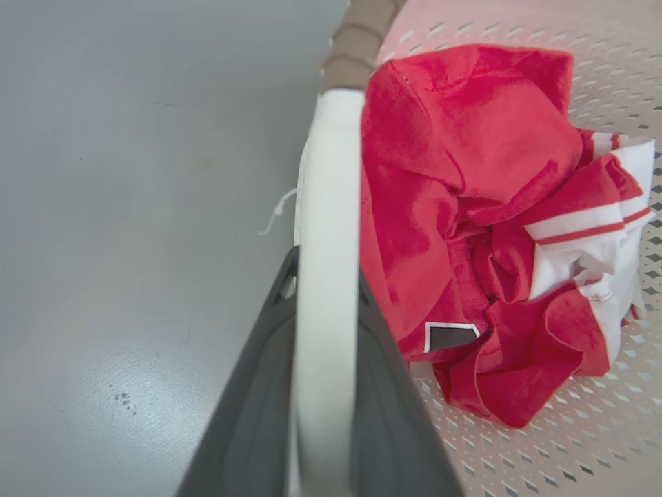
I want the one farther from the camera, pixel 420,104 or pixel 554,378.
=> Pixel 554,378
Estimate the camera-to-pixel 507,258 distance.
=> Approximately 189 mm
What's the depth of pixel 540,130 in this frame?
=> Approximately 156 mm
